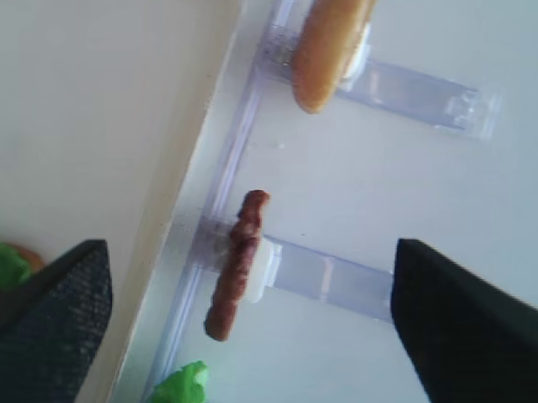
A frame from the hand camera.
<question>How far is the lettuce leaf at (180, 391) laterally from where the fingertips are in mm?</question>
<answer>44 millimeters left</answer>
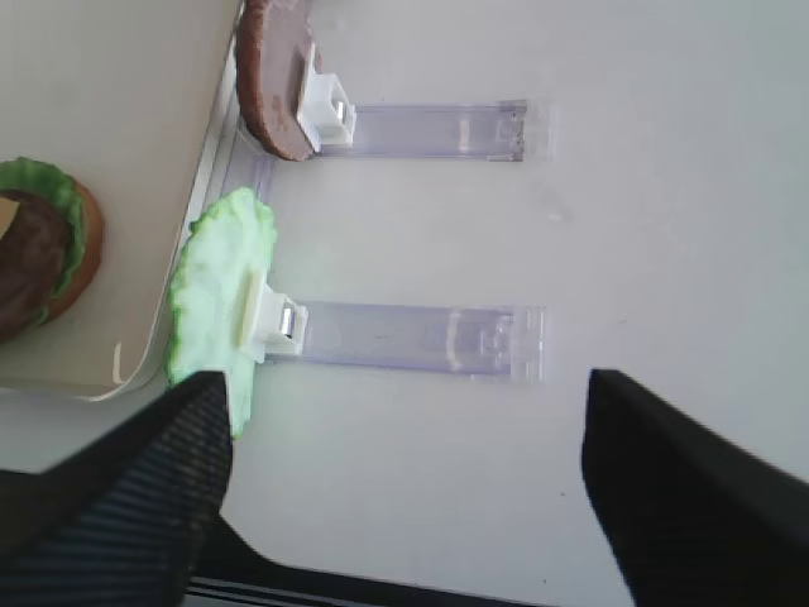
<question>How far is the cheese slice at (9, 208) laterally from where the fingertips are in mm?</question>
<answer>214 millimeters left</answer>
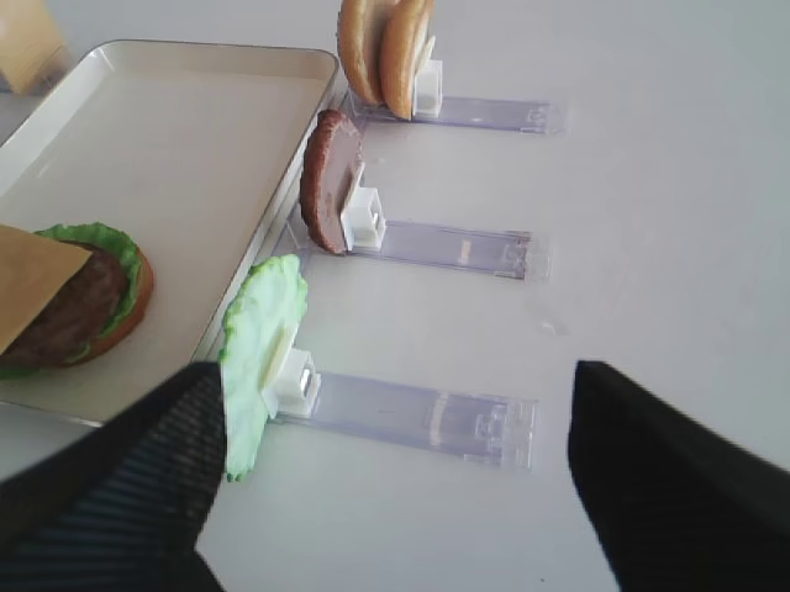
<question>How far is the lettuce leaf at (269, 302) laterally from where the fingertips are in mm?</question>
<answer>63 millimeters left</answer>
